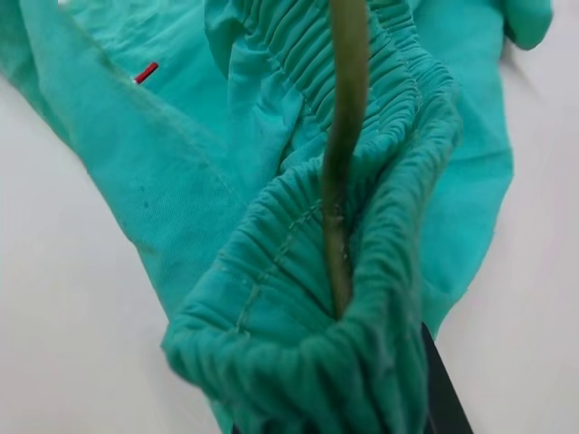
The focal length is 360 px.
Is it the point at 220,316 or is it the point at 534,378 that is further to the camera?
the point at 534,378

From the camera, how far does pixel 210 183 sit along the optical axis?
12.8 centimetres

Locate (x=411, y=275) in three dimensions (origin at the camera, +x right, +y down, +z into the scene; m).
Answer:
(0.024, 0.011, 0.066)

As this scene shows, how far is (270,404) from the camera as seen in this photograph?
0.181 ft

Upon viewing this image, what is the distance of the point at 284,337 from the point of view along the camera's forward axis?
0.068 m

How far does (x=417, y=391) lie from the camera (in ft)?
0.197

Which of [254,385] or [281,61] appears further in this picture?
[281,61]

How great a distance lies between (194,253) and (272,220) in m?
0.061

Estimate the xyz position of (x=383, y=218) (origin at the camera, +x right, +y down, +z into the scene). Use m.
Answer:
(0.019, 0.000, 0.068)

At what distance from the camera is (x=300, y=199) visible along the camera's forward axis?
72 mm

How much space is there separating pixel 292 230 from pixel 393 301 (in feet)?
0.076

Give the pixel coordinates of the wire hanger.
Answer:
(343, 154)

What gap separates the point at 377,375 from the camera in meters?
0.056

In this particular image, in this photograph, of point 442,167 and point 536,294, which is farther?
point 536,294

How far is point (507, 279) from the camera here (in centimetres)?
16.2

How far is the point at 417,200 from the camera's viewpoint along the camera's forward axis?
71mm

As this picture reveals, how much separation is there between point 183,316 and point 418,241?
48mm

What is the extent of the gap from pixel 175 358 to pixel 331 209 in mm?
40
